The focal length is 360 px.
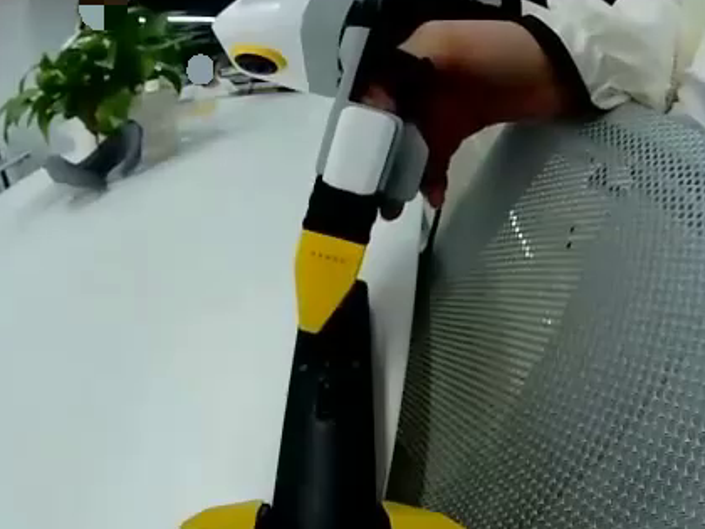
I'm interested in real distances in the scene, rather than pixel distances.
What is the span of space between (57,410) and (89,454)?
43 mm

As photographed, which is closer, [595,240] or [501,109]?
[595,240]

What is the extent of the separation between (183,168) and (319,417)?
458mm

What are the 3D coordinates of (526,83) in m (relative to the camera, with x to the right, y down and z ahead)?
(0.090, -0.098, 0.152)

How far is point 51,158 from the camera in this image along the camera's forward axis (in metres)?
0.355

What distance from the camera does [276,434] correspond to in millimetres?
138

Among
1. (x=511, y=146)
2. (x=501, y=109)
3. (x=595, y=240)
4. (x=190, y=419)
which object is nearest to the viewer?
(x=595, y=240)

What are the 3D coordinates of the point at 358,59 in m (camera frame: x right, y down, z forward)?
(0.004, -0.084, 0.127)

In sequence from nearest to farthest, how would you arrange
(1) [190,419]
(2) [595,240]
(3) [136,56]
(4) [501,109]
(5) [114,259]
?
(2) [595,240]
(1) [190,419]
(4) [501,109]
(5) [114,259]
(3) [136,56]

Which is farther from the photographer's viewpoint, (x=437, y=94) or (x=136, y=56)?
(x=136, y=56)

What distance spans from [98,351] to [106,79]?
1.600 feet

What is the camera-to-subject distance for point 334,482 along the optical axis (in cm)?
10.4

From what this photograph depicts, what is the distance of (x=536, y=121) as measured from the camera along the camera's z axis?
0.177 metres

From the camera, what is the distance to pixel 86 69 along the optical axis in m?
0.384

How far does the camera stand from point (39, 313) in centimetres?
20.3

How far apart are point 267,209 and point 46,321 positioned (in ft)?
0.729

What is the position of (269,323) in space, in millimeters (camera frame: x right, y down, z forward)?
(-48, 33, 198)

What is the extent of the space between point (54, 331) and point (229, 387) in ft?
0.517

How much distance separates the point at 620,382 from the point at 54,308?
34.6cm

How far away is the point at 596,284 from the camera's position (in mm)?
112

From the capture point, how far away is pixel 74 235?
1.024ft

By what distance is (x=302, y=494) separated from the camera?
0.102m
